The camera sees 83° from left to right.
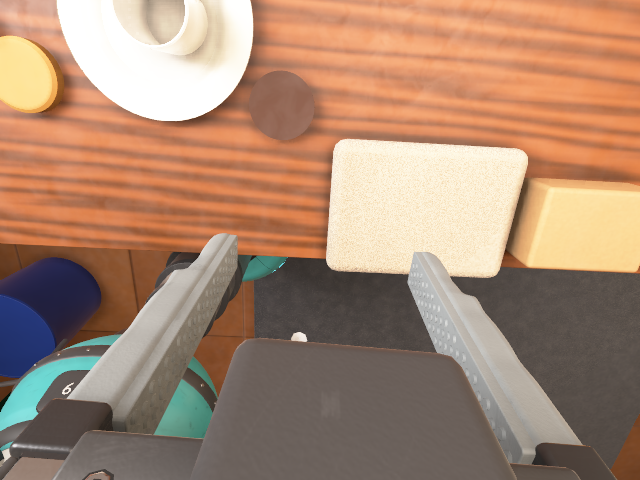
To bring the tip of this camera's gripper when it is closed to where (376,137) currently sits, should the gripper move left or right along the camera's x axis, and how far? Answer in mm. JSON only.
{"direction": "right", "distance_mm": 86}

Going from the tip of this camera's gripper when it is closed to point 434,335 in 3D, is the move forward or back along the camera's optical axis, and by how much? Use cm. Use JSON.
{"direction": "back", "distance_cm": 3.8}

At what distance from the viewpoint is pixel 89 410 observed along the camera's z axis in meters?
0.069

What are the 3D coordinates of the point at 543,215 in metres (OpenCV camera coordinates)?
(0.329, -0.036, 0.530)

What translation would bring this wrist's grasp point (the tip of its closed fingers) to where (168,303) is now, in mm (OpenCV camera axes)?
(-48, 10, -60)

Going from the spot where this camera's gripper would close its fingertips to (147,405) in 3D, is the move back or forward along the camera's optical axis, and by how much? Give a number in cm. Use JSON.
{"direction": "back", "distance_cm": 8.8}

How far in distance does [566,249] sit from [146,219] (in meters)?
0.673

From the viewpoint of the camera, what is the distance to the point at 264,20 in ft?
1.644

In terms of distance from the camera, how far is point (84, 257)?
1.458 meters

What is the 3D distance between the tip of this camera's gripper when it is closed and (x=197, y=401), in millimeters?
325

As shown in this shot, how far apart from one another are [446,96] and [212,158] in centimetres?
37.2

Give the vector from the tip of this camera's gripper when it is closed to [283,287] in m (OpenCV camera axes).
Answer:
(-0.154, 0.189, 1.330)

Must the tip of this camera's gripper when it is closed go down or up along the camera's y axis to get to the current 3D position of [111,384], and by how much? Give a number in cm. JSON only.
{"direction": "down", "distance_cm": 2.3}

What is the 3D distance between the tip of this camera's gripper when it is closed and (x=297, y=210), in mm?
441

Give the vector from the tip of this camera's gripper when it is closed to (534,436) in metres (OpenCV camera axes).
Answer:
(0.044, 0.033, -0.092)

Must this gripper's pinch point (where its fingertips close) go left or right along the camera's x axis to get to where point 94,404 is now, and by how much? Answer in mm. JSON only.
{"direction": "left", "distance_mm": 46}

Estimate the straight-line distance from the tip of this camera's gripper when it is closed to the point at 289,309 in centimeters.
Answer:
140.6

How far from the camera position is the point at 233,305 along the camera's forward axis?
154.9cm

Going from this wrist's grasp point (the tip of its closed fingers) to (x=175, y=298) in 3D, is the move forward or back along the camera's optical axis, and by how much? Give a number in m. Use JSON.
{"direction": "back", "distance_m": 0.058}

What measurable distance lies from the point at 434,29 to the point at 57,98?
1.817 feet
